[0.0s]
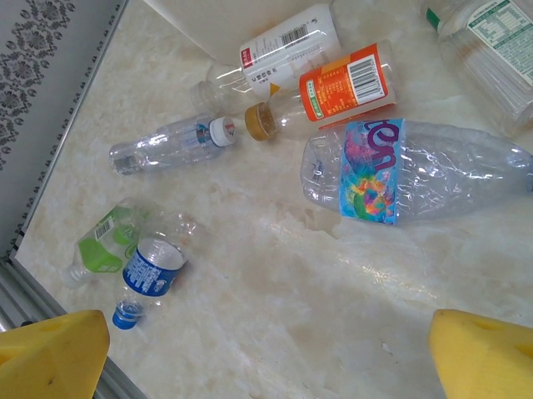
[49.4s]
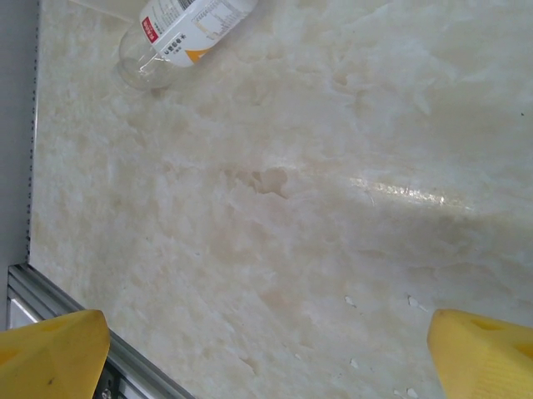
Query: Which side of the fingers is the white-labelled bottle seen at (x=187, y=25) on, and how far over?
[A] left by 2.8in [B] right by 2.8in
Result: A
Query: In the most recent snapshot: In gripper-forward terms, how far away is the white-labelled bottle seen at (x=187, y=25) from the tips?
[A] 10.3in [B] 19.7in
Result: A
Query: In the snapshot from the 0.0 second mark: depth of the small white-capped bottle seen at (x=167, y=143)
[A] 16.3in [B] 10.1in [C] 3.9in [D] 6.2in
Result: A
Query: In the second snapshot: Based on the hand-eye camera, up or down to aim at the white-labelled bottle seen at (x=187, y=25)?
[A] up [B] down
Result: A
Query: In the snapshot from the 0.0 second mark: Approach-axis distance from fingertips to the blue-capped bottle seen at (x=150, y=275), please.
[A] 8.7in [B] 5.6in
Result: A
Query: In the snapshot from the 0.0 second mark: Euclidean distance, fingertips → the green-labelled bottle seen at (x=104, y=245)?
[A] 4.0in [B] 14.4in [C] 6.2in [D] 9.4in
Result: B
